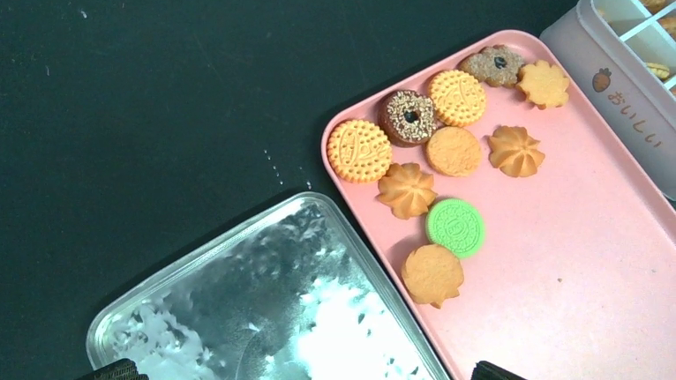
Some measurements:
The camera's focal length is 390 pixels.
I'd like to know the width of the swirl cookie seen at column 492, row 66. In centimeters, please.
4.1 centimeters
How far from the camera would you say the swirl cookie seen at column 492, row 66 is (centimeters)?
31.1 centimeters
